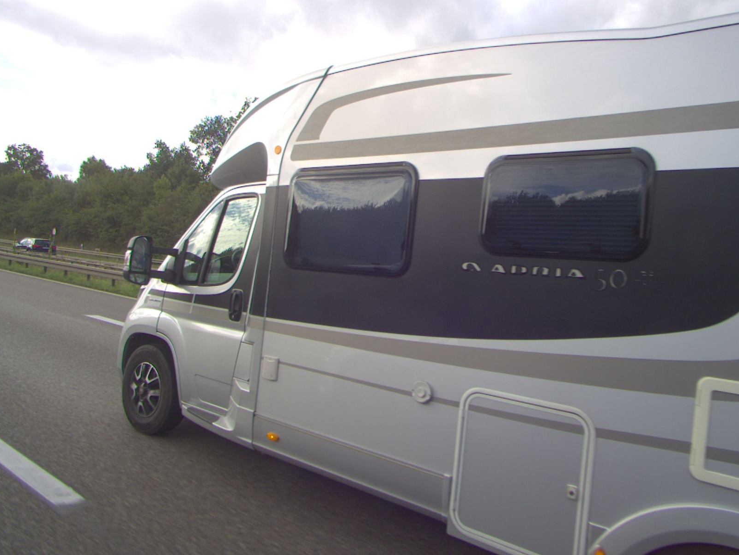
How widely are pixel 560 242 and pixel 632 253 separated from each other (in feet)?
0.96

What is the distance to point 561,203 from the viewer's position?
205cm

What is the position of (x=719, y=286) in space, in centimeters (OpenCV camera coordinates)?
(136, 3, 169)

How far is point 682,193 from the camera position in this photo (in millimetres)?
1845

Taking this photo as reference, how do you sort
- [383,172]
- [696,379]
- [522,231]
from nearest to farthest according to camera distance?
1. [696,379]
2. [522,231]
3. [383,172]

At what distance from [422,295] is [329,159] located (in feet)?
3.66

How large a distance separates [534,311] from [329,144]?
5.25 ft

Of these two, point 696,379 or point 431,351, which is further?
point 431,351

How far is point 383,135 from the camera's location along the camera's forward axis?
262cm

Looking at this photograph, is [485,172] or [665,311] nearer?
[665,311]

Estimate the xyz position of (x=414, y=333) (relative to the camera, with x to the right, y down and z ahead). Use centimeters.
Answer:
(25, 29, 245)

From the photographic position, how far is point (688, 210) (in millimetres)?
1827

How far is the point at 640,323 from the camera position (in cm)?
183

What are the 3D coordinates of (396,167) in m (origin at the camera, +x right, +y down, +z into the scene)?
(0.16, -0.59, 2.56)

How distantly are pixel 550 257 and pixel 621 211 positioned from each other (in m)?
0.35

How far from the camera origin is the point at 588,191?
196 cm

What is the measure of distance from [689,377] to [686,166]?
2.72 feet

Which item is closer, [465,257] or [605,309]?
[605,309]

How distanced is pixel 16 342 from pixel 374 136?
22.6ft

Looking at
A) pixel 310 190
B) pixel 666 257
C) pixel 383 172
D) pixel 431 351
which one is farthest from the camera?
pixel 310 190

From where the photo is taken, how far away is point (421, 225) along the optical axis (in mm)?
2549

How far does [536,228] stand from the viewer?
2128 millimetres

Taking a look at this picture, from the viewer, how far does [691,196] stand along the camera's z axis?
1.82 metres
